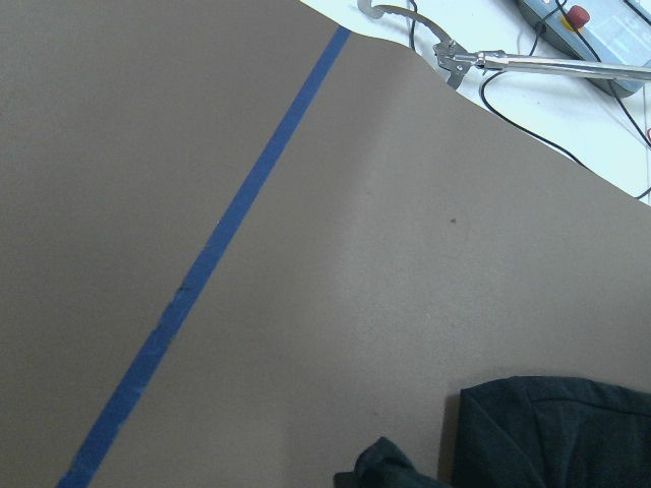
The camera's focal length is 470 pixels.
What distance separates the spot at [282, 444] from the camera? Measure in inches. A rough figure will do.
=> 8
From the viewpoint of this shot, is the spot at [396, 287] under 15 inches away? Answer yes or no.
=> yes
How far is the spot at [336, 399] from me, looking through this camera? Measure in inches. A rough figure will do.
=> 9
